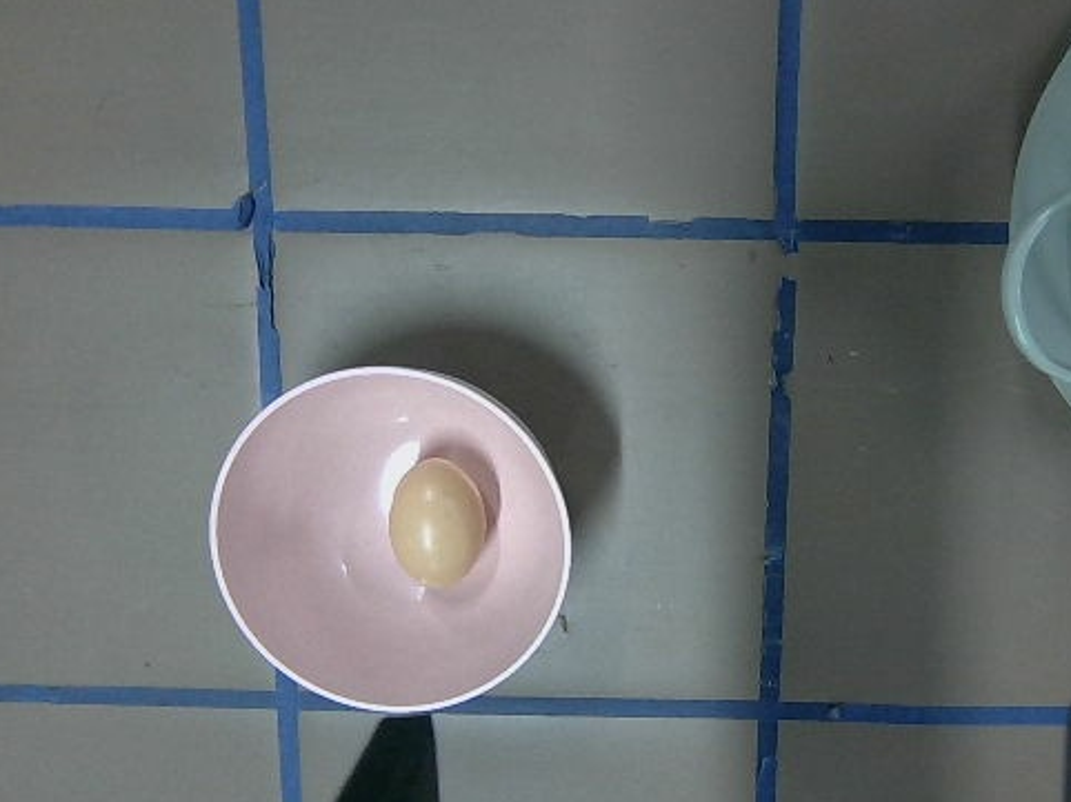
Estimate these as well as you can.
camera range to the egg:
455 mm
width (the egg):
42 mm
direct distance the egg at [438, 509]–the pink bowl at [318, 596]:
72 mm
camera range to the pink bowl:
468 mm
